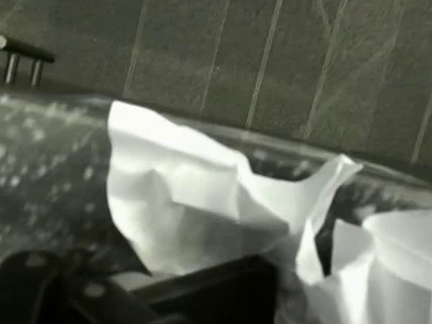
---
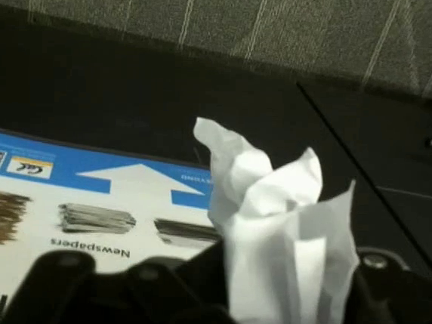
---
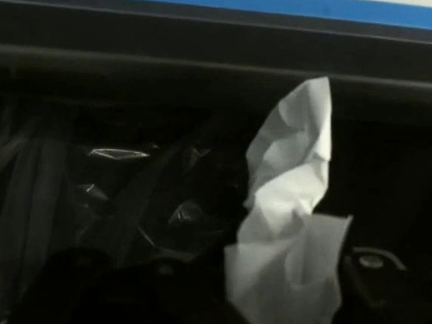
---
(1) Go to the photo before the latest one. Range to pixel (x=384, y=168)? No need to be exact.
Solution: The distance between the camera and pixel (x=384, y=168) comes out to 584mm.
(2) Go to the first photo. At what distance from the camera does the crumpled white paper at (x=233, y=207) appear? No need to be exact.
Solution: The range from the camera to the crumpled white paper at (x=233, y=207) is 138mm.
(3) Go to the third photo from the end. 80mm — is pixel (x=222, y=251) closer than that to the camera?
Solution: no
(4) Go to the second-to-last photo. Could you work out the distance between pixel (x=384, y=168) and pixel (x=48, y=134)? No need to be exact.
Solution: Measured point to point, pixel (x=384, y=168) and pixel (x=48, y=134) are 341mm apart.
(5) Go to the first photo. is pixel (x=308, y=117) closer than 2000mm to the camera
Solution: yes
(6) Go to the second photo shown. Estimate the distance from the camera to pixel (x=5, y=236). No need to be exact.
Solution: By my estimate, pixel (x=5, y=236) is 316mm from the camera.
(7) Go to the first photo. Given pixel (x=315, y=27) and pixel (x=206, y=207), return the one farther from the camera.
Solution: Seen from the camera, of pixel (x=315, y=27) and pixel (x=206, y=207) the further one is pixel (x=315, y=27).
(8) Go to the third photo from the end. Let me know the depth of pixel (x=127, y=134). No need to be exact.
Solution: Looking through the camera, pixel (x=127, y=134) is about 138mm away.
